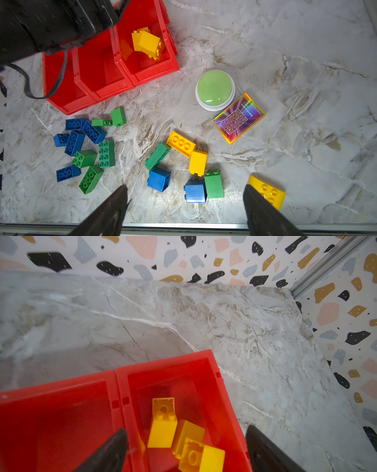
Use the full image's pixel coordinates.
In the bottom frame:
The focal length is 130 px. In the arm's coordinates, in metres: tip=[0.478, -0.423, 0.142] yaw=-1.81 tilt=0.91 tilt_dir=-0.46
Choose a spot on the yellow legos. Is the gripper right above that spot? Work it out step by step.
Yellow legos: pixel (163, 426)
Where the gripper would land: (167, 431)
Offset right in the picture ≈ -0.007 m
Offset up in the picture ≈ 0.006 m
Picture right, in the arm's axes = (cos(yaw), sin(yaw)) = (cos(-1.81), sin(-1.81)) = (-0.237, -0.972)
Picture up, in the arm's axes = (-sin(yaw), cos(yaw)) = (0.972, -0.237)
Move = offset right * picture right + offset up * picture up = -0.007 * (-0.237, -0.972) + 0.006 * (0.972, -0.237) = (0.007, 0.005) m
Target = tip + move = (0.478, -0.423) + (0.007, 0.005) = (0.485, -0.418) m
Length of the move = sqrt(0.007^2 + 0.005^2) = 0.009 m
Lined up (within 0.02 m)? 0.009 < 0.02, so yes
